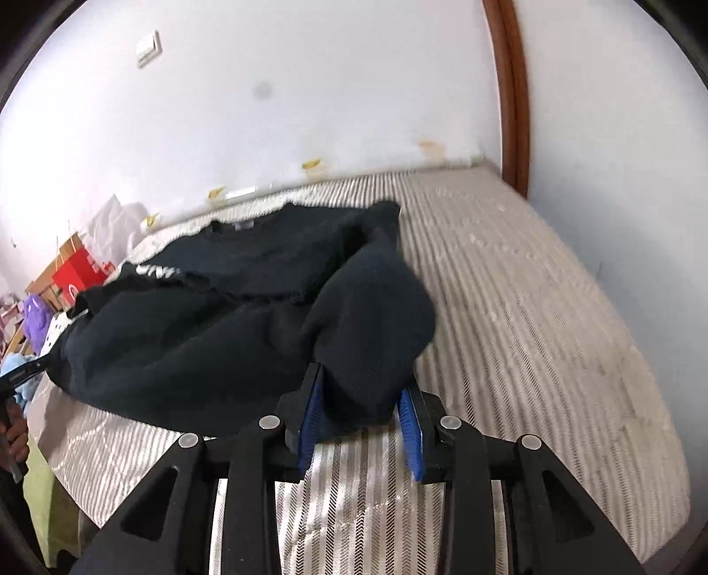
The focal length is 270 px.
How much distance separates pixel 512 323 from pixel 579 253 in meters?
0.328

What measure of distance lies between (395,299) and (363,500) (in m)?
0.120

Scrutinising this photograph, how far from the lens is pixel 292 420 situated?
77 millimetres

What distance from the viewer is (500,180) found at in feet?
1.369

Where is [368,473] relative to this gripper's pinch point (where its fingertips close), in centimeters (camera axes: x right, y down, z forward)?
(0.7, 7.1, 1.1)

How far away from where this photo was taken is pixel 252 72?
422mm

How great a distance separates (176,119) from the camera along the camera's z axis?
18.52 inches

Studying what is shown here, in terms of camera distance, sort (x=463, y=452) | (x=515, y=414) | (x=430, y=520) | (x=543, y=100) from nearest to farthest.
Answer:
(x=463, y=452)
(x=430, y=520)
(x=515, y=414)
(x=543, y=100)

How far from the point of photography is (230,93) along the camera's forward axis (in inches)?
17.70

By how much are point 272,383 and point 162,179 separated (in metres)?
0.755

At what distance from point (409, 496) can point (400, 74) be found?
66.6cm

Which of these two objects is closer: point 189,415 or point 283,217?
point 189,415

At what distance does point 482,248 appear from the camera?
0.928 feet

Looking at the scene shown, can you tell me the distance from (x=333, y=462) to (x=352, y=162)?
1.739 ft

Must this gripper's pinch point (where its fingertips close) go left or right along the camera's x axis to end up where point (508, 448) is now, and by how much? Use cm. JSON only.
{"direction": "right", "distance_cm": 4.7}

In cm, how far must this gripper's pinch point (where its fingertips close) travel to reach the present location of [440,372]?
8.7

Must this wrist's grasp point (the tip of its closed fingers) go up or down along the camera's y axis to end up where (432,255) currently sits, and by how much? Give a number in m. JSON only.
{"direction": "up", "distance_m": 0.080}

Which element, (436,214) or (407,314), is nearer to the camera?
(407,314)

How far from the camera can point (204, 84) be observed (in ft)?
1.382

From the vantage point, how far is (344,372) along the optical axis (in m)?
0.113

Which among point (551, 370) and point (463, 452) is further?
point (551, 370)

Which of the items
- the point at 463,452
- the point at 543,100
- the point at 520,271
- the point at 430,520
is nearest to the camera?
the point at 463,452

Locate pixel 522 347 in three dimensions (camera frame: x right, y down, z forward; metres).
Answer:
(0.134, 0.041, 0.186)

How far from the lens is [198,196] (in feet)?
1.963

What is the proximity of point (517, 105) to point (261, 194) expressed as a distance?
2.000 feet

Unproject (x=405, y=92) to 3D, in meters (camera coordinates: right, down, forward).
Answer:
(0.110, -0.438, 0.458)

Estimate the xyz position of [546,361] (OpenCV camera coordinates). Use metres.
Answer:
(0.151, 0.052, 0.172)
